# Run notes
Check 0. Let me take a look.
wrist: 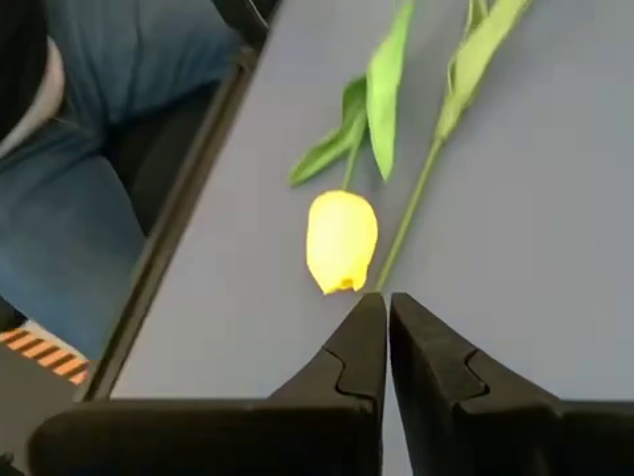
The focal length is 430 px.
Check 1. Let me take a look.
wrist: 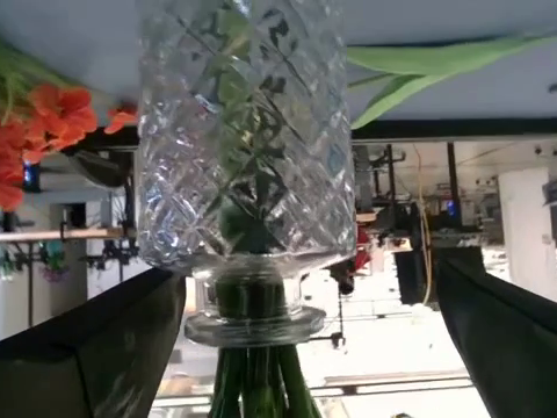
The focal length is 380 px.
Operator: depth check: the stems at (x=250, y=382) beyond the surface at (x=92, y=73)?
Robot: no
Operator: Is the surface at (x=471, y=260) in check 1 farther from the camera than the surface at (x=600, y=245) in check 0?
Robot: yes
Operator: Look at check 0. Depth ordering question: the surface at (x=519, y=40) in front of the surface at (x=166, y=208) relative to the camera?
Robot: yes
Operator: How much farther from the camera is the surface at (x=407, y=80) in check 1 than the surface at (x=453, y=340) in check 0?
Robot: 6.7 inches
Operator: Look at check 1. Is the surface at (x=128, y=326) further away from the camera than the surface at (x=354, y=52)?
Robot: no
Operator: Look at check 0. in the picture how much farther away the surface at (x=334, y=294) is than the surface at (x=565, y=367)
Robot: about 1.6 inches
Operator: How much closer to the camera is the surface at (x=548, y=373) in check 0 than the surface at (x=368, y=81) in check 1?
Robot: 2.9 inches
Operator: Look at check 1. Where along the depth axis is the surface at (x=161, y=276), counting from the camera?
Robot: about 3.5 inches
